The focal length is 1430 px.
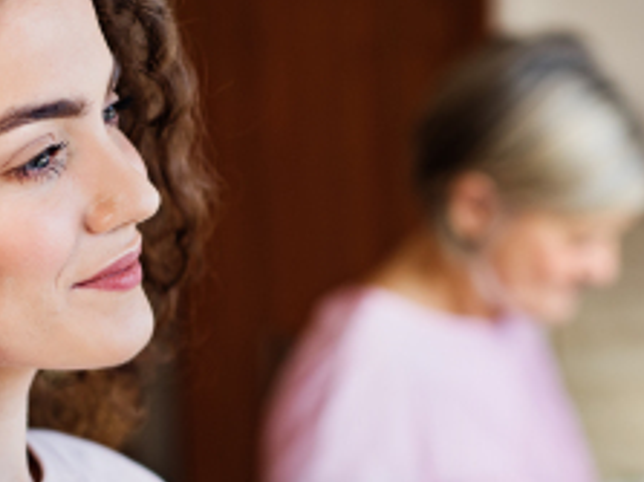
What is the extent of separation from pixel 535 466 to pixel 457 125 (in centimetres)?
45

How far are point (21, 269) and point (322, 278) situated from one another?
1837 mm

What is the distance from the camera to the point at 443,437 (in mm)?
1669

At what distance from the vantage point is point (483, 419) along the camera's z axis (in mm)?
1728

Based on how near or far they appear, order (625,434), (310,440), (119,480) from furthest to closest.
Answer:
(625,434) → (310,440) → (119,480)

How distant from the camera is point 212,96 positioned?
2.49m

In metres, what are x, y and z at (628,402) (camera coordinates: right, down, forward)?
(0.51, 0.27, 2.35)

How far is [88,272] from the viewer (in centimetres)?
76

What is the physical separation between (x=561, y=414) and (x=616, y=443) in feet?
1.47

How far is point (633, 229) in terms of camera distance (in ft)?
7.69

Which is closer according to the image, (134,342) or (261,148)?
(134,342)

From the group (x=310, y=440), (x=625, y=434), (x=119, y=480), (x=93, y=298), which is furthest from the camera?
(x=625, y=434)

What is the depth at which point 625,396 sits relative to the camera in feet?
7.70

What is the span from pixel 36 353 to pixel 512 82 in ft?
3.36

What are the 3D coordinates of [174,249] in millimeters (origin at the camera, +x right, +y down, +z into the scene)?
(-108, 7, 1047)

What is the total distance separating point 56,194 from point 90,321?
0.23ft

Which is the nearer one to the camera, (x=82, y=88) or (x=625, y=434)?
(x=82, y=88)

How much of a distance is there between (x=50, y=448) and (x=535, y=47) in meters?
0.97

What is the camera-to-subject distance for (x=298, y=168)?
8.39 ft

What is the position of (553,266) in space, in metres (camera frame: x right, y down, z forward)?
(0.28, 0.03, 1.74)

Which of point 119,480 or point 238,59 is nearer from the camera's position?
point 119,480

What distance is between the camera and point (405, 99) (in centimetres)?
255

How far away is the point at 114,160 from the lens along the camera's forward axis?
0.77 meters
